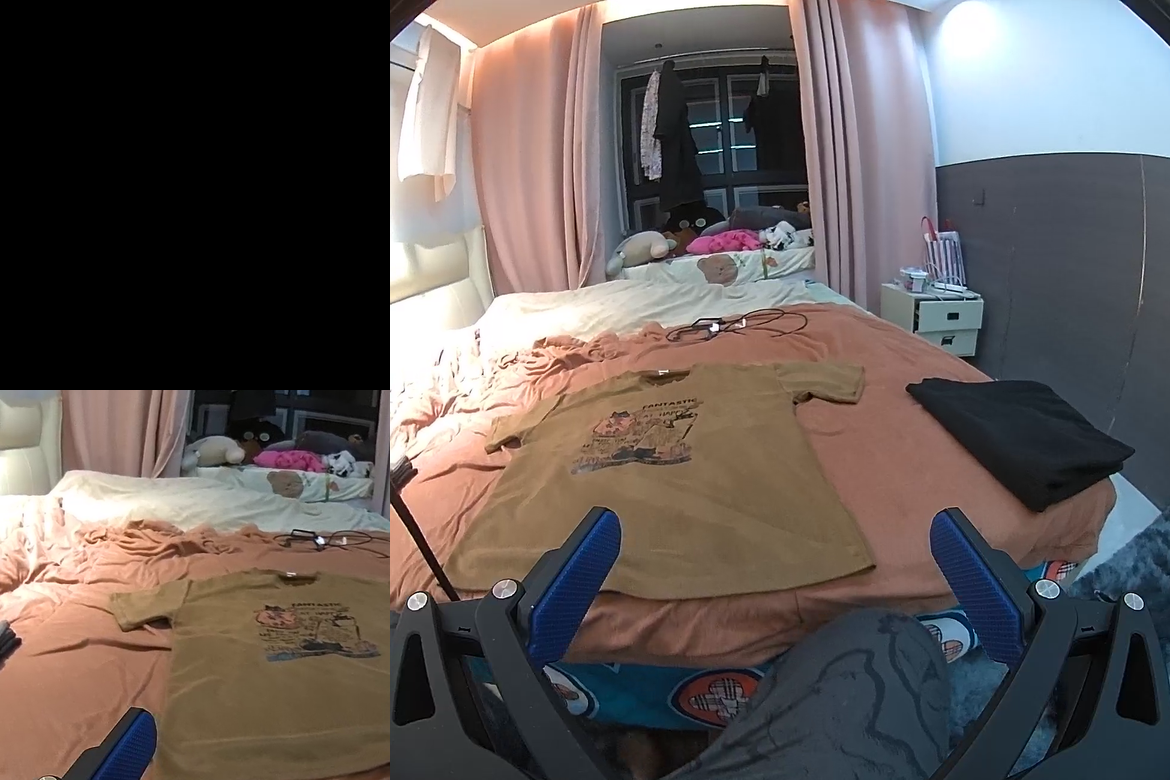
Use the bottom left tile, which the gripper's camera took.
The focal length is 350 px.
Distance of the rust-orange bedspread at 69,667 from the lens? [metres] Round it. approx. 0.53 m
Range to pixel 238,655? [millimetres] approx. 525 mm
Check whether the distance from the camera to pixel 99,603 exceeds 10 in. yes
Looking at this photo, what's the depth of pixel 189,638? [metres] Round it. approx. 0.58 m
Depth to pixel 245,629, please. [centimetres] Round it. approx. 61 cm
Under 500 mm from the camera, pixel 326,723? yes
